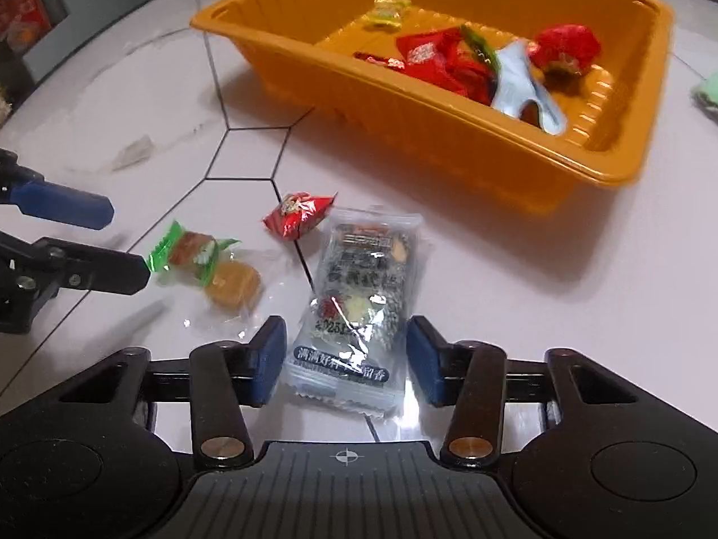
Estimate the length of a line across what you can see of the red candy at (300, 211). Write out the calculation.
Actual span ≈ 2.1 cm
Edge pixels: (285, 196), (315, 226)
Apparent span = √((315 − 285)² + (226 − 196)²) = 42 px
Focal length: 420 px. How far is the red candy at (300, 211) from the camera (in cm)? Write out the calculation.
Distance = focal length × actual span ÷ apparent span = 420 × 2.1 ÷ 42 = 21.0 cm
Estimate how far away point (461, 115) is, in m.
0.15
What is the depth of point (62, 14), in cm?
165.5
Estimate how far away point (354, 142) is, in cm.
25.1
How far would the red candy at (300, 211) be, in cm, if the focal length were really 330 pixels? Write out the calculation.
Distance = focal length × actual span ÷ apparent span = 330 × 2.1 ÷ 42 = 16.5 cm
